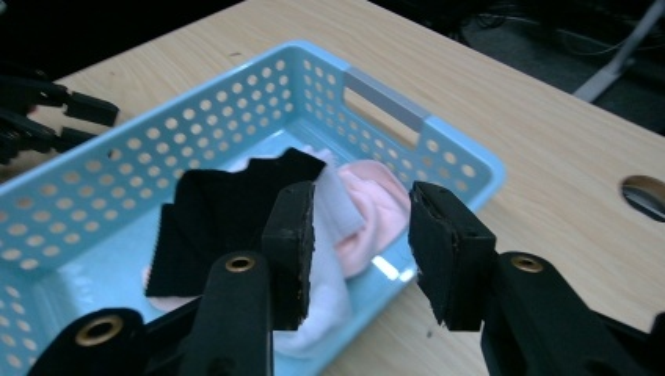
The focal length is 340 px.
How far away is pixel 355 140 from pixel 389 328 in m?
0.158

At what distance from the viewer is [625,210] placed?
0.283 meters

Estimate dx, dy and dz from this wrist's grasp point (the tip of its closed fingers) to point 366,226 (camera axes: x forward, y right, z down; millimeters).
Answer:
(144, 17, 23)

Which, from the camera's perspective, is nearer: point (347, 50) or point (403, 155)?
point (403, 155)

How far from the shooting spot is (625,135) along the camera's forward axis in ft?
1.089

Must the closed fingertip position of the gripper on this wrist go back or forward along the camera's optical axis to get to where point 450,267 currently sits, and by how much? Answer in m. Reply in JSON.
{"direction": "back", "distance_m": 0.039}

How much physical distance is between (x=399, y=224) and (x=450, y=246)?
7.84 inches

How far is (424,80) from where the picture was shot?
0.390 meters

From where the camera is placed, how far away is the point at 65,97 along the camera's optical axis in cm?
31.0

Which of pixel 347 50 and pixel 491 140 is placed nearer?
pixel 491 140

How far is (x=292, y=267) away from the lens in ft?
0.241

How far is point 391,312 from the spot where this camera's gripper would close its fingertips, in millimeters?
154

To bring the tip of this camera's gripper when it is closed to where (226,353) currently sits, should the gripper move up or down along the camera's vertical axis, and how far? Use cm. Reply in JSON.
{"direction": "down", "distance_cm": 1.7}

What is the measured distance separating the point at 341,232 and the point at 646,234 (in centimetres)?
24.4

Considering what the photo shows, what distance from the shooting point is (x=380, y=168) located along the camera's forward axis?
288 mm

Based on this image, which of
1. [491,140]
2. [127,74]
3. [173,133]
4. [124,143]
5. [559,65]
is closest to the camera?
[124,143]

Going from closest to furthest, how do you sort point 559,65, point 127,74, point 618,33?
point 127,74 < point 559,65 < point 618,33

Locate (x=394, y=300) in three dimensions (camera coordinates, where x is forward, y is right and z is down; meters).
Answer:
(0.244, 0.045, 0.081)

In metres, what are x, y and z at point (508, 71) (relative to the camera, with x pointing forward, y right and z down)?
(0.397, 0.207, -0.137)

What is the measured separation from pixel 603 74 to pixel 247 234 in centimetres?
160.7

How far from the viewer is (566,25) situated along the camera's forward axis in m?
1.570

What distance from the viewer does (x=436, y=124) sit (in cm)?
23.1

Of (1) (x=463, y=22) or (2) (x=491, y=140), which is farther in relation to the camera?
(1) (x=463, y=22)

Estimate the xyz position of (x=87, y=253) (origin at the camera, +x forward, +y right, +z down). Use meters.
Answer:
(0.270, -0.196, 0.052)

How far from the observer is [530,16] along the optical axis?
1629mm

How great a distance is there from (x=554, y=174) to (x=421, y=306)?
180 millimetres

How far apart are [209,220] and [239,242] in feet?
0.093
